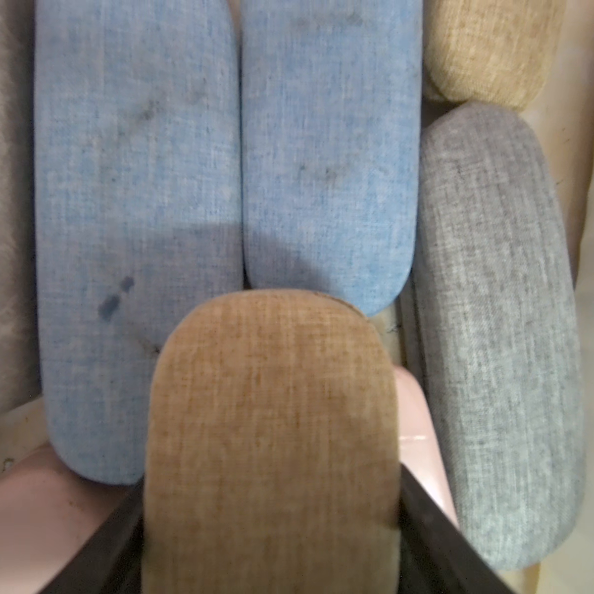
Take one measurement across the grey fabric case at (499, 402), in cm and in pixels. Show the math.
Real span ~ 15.8 cm
Endpoints: (465, 105), (518, 568)
Span in pixels = sqrt((518 - 465)**2 + (568 - 105)**2) = 466 px
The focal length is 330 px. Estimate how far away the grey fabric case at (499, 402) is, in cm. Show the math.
Distance from the camera = focal length * real span / span in pixels = 330 * 15.8 / 466 = 11.2 cm
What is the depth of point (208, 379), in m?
0.070
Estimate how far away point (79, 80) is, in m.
0.091
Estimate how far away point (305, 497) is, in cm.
6.7
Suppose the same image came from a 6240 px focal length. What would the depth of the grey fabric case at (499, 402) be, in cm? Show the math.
Distance from the camera = focal length * real span / span in pixels = 6240 * 15.8 / 466 = 211.6 cm
